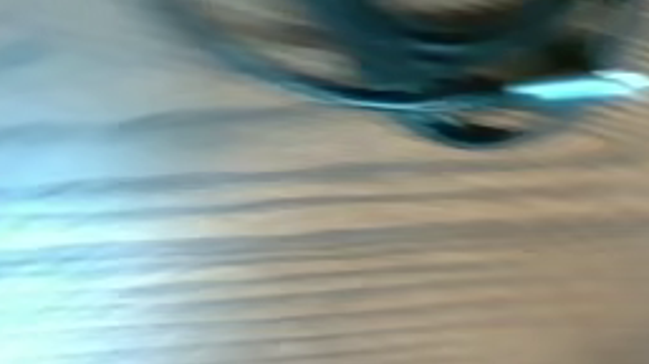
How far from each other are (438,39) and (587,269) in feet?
0.368

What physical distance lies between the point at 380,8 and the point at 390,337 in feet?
0.359

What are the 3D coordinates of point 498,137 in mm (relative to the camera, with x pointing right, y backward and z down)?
(50, -235, -13)

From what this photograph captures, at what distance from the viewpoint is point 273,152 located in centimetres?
21.2

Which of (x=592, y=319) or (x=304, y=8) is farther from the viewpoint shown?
(x=592, y=319)

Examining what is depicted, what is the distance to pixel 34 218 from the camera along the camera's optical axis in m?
0.198

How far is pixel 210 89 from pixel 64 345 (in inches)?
3.13

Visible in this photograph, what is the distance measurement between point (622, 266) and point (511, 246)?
0.171 feet

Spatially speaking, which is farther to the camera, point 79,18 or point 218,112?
point 218,112

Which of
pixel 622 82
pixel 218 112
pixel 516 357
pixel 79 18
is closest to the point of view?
pixel 79 18

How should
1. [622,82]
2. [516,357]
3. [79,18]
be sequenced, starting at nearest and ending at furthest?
[79,18] < [622,82] < [516,357]

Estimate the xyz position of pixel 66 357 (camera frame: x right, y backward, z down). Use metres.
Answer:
(-0.068, -0.222, 0.046)

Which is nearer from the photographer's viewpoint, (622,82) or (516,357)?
(622,82)

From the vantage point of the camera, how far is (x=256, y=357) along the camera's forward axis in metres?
0.245

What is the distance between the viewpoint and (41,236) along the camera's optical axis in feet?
0.659

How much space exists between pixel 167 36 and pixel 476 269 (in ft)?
0.411

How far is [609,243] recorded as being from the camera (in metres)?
0.275

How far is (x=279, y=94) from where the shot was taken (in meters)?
0.204

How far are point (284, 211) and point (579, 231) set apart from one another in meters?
0.105

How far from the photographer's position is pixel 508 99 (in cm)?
22.9

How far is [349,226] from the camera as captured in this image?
0.232 meters

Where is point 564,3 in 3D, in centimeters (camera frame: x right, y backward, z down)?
(6.5, -21.9, -4.9)

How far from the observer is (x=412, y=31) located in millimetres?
207
